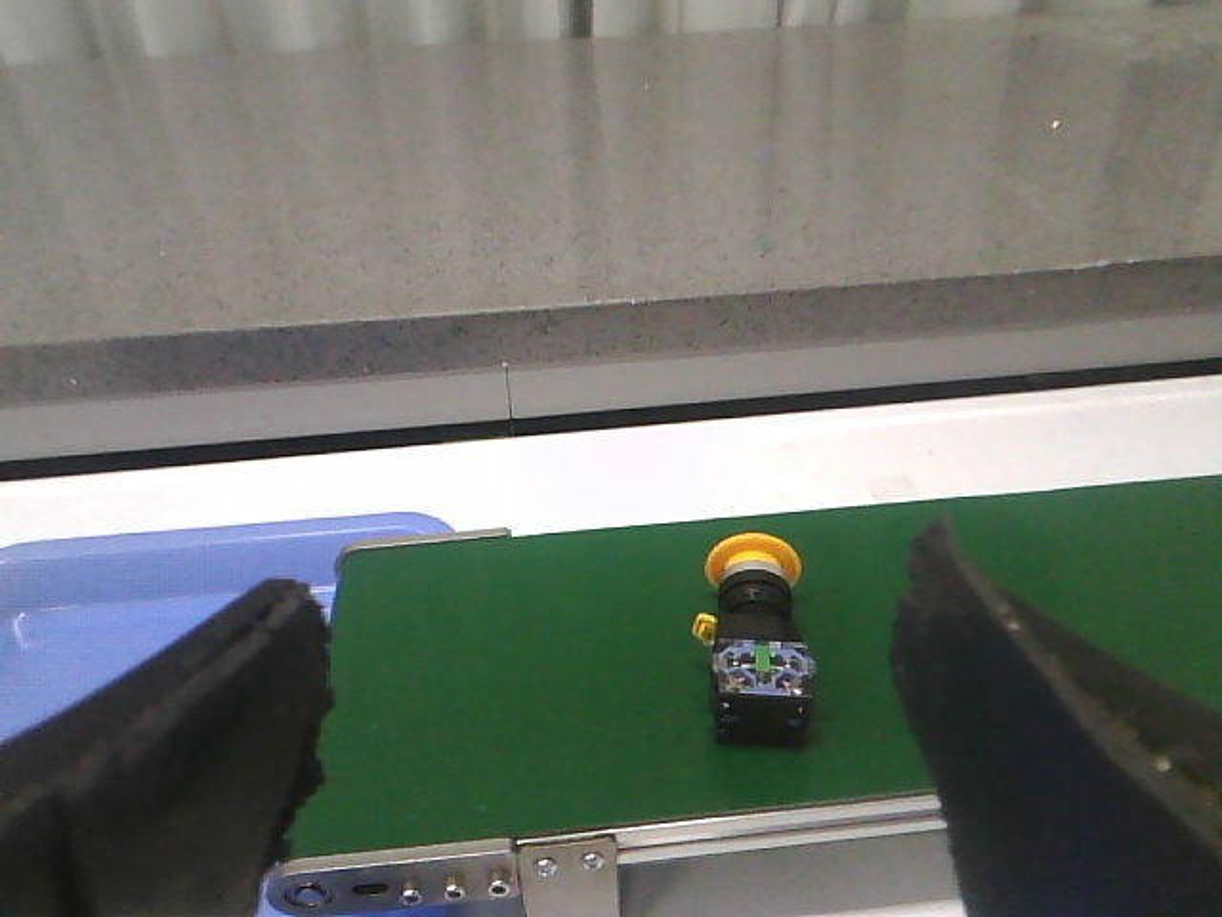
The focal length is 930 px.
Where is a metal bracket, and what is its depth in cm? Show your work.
Pixel: (569, 877)
Endpoints: (520, 876), (617, 876)
Size in the image = 617 - 520 = 97 px
True size ≈ 3.4 cm
Distance = focal length * true size / size in the image = 930 * 3.4 / 97 = 32.6 cm
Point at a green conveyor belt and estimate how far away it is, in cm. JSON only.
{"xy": [524, 677], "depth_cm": 37.2}
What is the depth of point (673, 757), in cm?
34.0
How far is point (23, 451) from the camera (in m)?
0.593
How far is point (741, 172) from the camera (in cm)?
72.6
